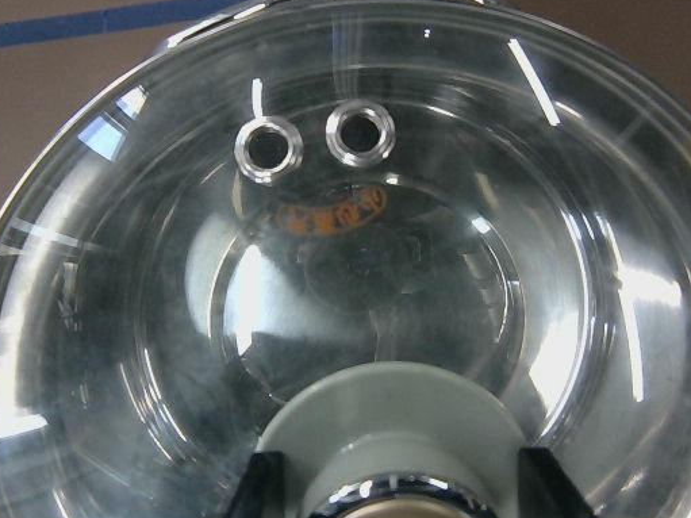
the point at [210, 33] depth (from camera):
6.7 inches
closer: the point at [341, 327] or the point at [226, 125]:
The point at [226, 125]
nearer the camera, the point at [110, 219] or the point at [173, 391]:
The point at [110, 219]
distance camera to the point at [253, 296]:
10.6 inches
camera-to-point at [659, 54] distance:
11.1 inches
d(the point at [110, 219], the point at [341, 327]):
4.3 inches
